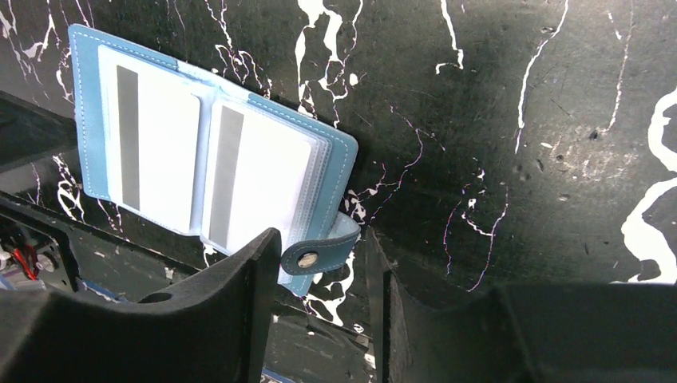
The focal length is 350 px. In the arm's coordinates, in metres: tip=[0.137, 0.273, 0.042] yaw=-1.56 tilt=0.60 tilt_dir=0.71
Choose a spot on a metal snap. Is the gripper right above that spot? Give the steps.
Metal snap: pixel (309, 258)
Going straight down, the gripper lands at: (320, 235)
Offset right in the image: about -0.002 m
Offset up in the image: about -0.009 m
Image right, in the arm's axes = (cos(yaw), sin(yaw)) = (cos(-1.56), sin(-1.56)) = (0.011, -1.000)
Image up, in the arm's axes = (-sin(yaw), cos(yaw)) = (1.000, 0.011)
Move = offset right * image right + offset up * image up = -0.002 * (0.011, -1.000) + (-0.009) * (1.000, 0.011) = (-0.009, 0.002) m
Target = tip + move = (0.137, 0.273) + (-0.009, 0.002) = (0.128, 0.275) m
Distance to move = sqrt((-0.009)^2 + 0.002^2) = 0.009 m
Lined up (within 0.02 m)? 0.009 < 0.02, so yes
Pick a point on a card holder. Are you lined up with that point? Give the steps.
Card holder: pixel (205, 157)
Going straight down, the gripper lands at: (320, 235)
Offset right in the image: about -0.072 m
Offset up in the image: about 0.022 m
Image right, in the arm's axes = (cos(yaw), sin(yaw)) = (cos(-1.56), sin(-1.56)) = (0.011, -1.000)
Image up, in the arm's axes = (-sin(yaw), cos(yaw)) = (1.000, 0.011)
Move = offset right * image right + offset up * image up = -0.072 * (0.011, -1.000) + 0.022 * (1.000, 0.011) = (0.021, 0.072) m
Target = tip + move = (0.137, 0.273) + (0.021, 0.072) = (0.158, 0.345) m
Distance to move = sqrt(0.021^2 + 0.072^2) = 0.075 m
Lined up (within 0.02 m)? 0.075 >= 0.02, so no
